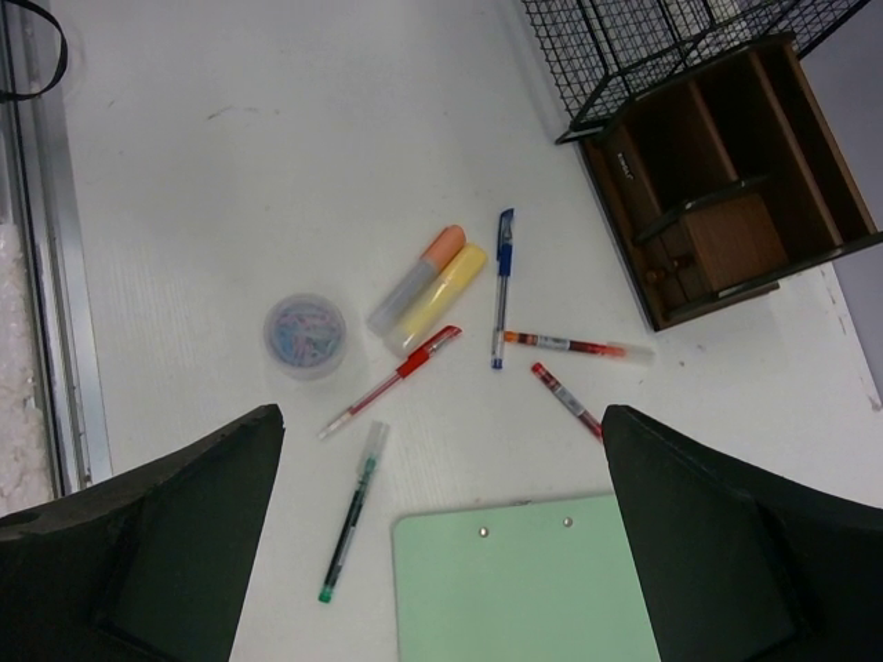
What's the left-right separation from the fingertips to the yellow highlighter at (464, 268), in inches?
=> right by 0.7 in
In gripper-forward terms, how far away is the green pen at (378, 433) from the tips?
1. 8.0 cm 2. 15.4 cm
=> 2
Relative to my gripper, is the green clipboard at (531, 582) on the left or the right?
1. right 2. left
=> 1
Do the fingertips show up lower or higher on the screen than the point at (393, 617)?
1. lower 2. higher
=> 2
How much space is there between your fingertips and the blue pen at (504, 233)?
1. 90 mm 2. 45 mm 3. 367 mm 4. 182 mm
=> 3
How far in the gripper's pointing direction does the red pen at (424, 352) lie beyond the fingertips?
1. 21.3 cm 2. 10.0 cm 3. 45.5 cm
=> 1
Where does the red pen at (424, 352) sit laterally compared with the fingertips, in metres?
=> left by 0.017 m
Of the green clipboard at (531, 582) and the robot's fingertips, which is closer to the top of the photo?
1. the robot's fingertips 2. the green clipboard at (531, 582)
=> 1
